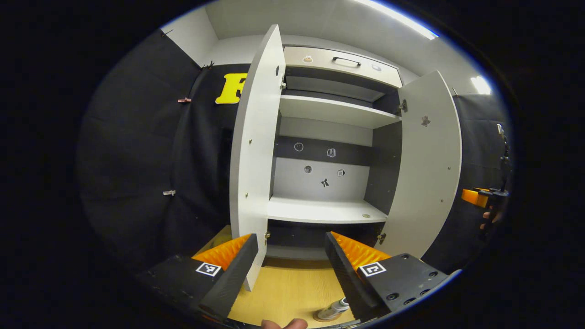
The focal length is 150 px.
viewer distance to pixel (338,144) (meters):
0.698
spatial distance pixel (274,260) to pixel (363,241) (meters):
0.445
direct distance pixel (300,95)–pixel (334,216) (meters):
0.662
viewer distance to pixel (334,216) (meters):
0.490
